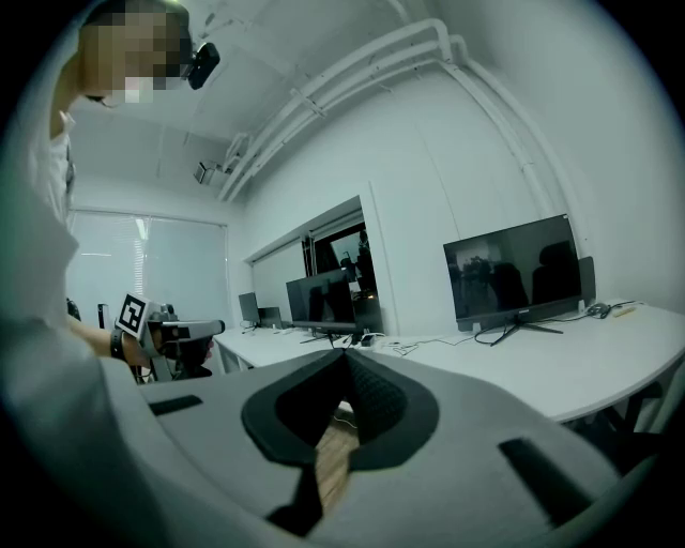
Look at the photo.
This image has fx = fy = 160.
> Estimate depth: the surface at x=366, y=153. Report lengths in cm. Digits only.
113.5
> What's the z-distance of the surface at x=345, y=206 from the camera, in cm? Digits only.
129.2
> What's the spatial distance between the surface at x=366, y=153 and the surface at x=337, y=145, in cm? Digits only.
37.8
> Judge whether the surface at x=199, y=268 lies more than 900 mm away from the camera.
yes
